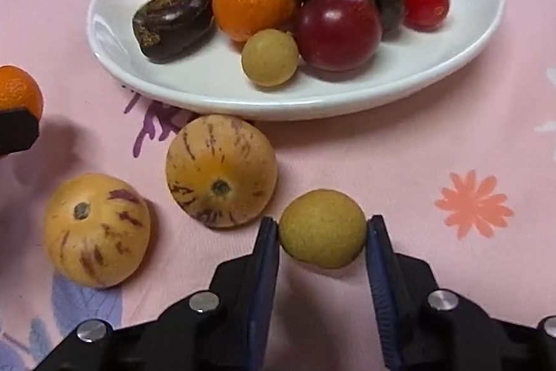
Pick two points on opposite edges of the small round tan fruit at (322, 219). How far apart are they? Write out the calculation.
Real span ≈ 2.6 cm
Endpoints: (322, 188), (322, 270)
Span in pixels = 270 - 188 = 82 px
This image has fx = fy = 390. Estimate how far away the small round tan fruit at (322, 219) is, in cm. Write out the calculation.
Distance from the camera = focal length * real span / span in pixels = 390 * 2.6 / 82 = 12.4 cm
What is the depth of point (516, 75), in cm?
19.7
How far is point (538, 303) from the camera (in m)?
0.122
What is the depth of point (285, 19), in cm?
18.2
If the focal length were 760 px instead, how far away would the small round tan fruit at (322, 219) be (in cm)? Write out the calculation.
Distance from the camera = focal length * real span / span in pixels = 760 * 2.6 / 82 = 24.1 cm
